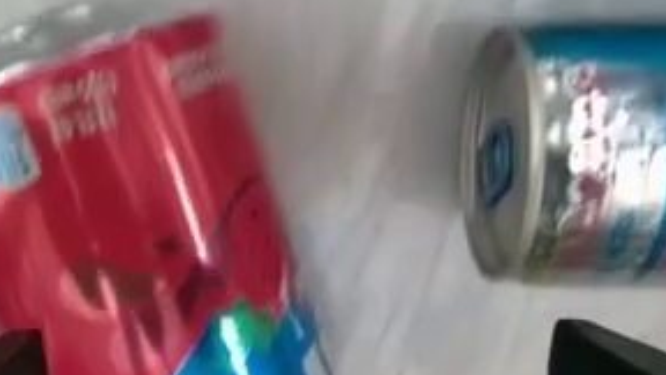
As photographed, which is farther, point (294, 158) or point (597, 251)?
point (294, 158)

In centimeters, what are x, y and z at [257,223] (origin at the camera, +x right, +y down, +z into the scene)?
(-1.4, 0.7, 13.7)

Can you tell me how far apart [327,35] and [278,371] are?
8.5cm

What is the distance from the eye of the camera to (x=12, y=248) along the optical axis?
123 mm

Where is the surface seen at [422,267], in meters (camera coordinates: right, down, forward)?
(0.022, 0.021, 0.197)

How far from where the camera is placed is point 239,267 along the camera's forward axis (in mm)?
131

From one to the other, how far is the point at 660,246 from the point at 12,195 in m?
0.116

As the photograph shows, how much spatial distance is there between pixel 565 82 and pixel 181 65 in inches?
2.74

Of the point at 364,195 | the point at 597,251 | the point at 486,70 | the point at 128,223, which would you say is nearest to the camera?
the point at 128,223

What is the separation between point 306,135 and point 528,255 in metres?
0.064

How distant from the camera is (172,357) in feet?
0.419

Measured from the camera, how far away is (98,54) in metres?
0.118

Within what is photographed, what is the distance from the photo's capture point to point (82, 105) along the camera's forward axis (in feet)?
0.387

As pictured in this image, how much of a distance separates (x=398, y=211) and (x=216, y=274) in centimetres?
7.5

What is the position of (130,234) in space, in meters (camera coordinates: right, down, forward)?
(-0.034, 0.008, 0.123)

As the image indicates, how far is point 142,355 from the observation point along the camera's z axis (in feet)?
0.416

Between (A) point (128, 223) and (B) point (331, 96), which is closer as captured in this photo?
(A) point (128, 223)

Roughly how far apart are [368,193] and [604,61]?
0.215ft

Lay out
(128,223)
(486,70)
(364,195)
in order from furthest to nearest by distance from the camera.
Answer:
(364,195)
(486,70)
(128,223)

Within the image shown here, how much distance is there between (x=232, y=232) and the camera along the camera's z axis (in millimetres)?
131

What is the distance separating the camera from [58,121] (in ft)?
0.386

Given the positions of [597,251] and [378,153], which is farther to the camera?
[378,153]

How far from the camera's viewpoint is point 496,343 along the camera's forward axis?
202 millimetres
